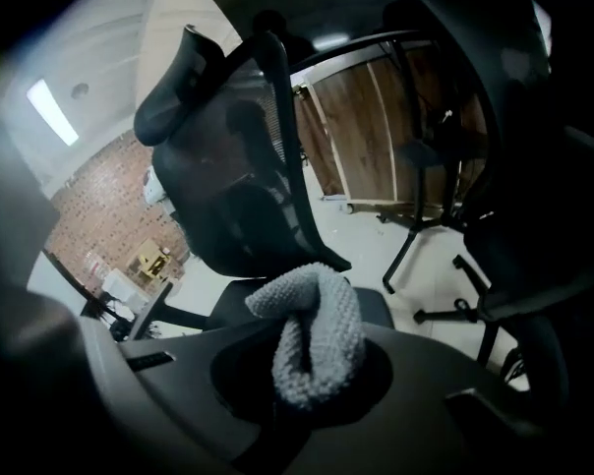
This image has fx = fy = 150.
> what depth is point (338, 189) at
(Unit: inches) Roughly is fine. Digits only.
48
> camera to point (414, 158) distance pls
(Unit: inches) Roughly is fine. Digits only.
15
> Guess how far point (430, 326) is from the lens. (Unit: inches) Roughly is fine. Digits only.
18
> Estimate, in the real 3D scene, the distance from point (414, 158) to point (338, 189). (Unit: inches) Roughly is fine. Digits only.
34
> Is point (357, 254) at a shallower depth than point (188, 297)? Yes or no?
yes
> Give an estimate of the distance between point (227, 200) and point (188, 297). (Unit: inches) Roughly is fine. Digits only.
74
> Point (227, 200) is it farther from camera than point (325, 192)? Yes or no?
no
